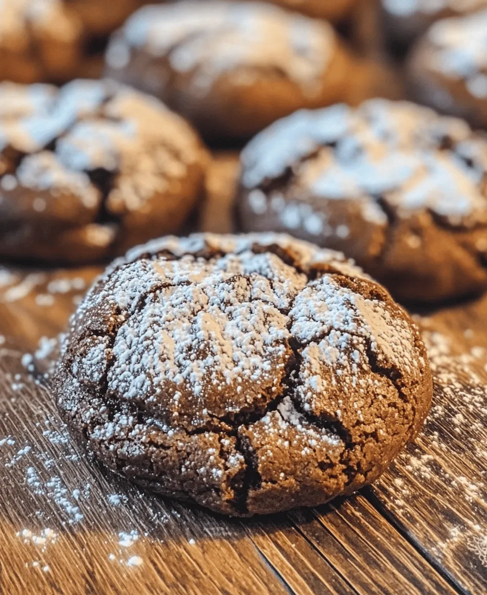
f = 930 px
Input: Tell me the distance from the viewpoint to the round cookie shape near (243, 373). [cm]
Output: 15.9 centimetres
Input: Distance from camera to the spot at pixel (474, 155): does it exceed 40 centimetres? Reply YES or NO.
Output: NO
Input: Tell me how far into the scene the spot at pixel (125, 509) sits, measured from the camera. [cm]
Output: 16.2 centimetres
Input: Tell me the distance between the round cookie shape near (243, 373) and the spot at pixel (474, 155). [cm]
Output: 8.7 centimetres
